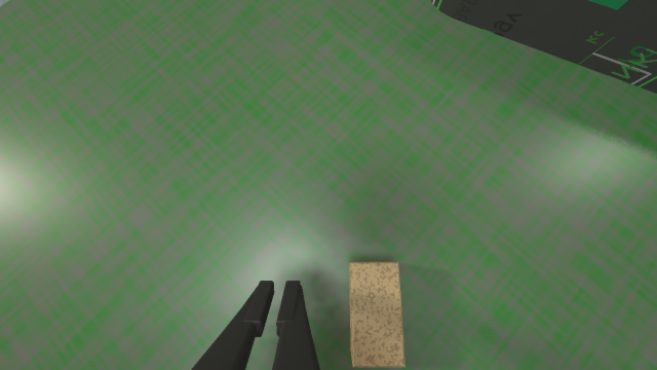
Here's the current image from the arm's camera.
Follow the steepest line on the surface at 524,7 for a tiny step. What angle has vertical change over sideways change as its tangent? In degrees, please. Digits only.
90
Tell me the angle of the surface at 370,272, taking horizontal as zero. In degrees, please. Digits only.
0
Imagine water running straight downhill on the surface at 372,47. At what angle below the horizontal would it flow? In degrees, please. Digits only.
0
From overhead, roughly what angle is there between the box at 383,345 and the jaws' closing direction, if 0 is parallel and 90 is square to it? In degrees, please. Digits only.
90
